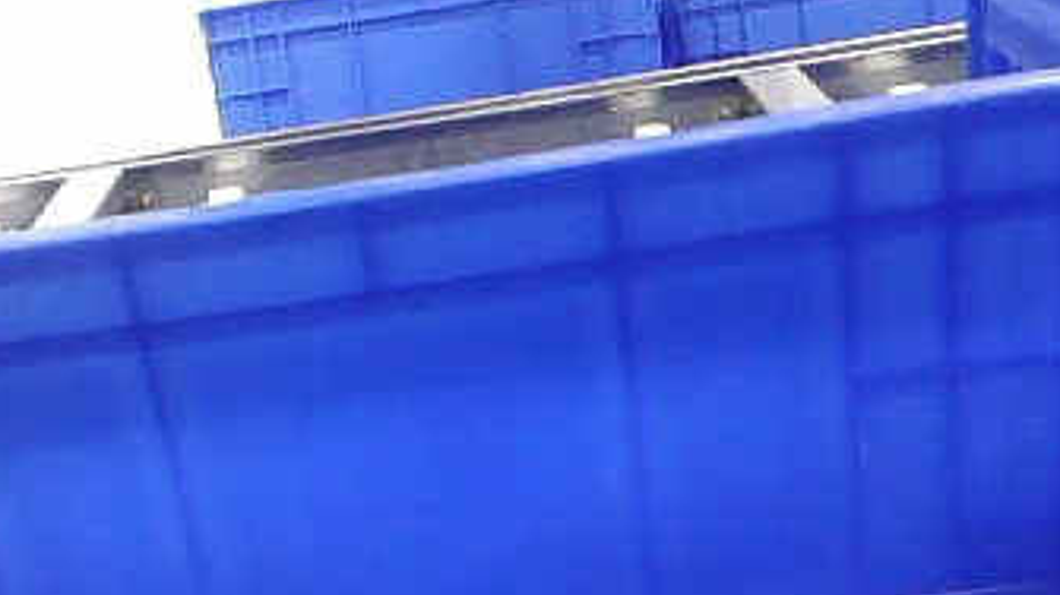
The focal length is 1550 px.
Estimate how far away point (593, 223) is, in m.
0.425
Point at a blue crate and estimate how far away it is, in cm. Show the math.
Pixel: (564, 17)
Edges: (214, 74), (658, 4)
Span in pixels = √((658 − 214)² + (74 − 4)²) = 449 px
Actual span ≈ 38.5 cm
Distance = focal length × actual span ÷ span in pixels = 1550 × 38.5 ÷ 449 = 132.9 cm
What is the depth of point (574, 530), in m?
0.461
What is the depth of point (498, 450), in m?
0.452
